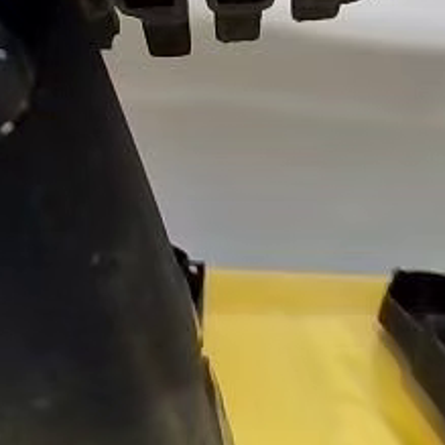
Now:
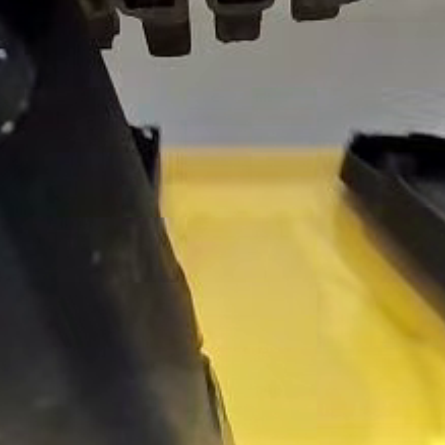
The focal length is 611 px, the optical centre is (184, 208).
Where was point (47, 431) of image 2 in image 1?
on the gripper
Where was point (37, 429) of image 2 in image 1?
on the gripper
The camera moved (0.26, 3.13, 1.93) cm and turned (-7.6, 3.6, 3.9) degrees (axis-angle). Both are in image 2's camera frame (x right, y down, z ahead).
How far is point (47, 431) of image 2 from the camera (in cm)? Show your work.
In image 1: it moves with the camera, so can't triangulate
Depth by eye ≈ 7.3 cm
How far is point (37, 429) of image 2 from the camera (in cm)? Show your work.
In image 1: it moves with the camera, so can't triangulate
Depth by eye ≈ 7.2 cm
